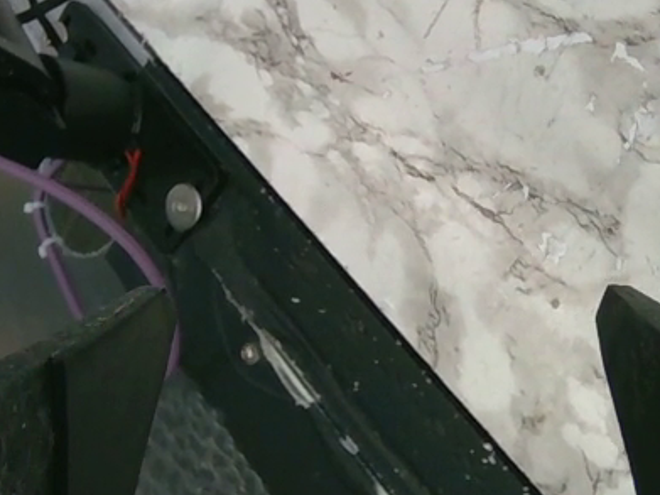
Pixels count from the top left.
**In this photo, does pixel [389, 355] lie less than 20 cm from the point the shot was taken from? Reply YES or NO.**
NO

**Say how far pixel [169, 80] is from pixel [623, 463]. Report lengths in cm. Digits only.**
35.3

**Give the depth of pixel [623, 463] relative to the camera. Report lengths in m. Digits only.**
0.315

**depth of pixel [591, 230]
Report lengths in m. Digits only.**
0.322

